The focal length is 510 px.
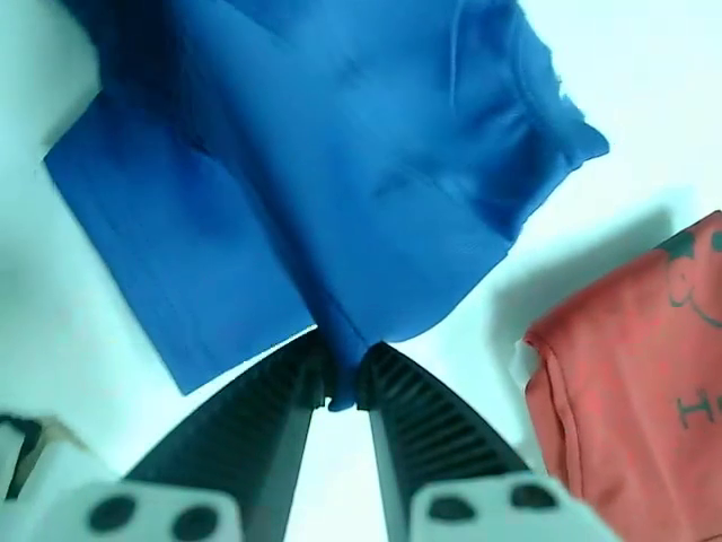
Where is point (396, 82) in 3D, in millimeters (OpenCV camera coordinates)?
(18, -80, 226)

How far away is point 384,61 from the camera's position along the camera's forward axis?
0.731 ft

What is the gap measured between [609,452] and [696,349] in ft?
0.229

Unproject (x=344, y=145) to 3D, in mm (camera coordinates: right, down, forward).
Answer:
(-4, -51, 218)

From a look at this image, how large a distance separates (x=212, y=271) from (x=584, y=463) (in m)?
0.189

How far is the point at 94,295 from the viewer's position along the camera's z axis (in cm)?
19.7

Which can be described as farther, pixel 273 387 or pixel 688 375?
pixel 688 375

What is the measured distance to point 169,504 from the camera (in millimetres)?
72

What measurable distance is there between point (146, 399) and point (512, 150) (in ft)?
0.637

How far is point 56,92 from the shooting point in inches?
7.27

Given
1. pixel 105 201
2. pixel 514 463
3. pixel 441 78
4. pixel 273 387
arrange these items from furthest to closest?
pixel 441 78, pixel 105 201, pixel 273 387, pixel 514 463

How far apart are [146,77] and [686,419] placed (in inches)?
11.38

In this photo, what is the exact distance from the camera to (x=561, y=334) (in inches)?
8.99

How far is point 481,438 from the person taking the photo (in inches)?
3.64

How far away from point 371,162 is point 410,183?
20 mm

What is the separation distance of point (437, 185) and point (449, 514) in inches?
6.88

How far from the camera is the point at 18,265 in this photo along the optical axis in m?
0.187

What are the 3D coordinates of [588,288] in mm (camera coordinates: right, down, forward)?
(112, 11, 247)

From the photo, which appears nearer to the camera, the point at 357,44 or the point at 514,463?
the point at 514,463

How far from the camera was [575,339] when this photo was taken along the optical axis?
229 mm

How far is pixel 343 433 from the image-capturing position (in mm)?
240

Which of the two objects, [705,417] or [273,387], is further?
[705,417]

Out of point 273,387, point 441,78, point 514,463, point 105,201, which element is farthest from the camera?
point 441,78
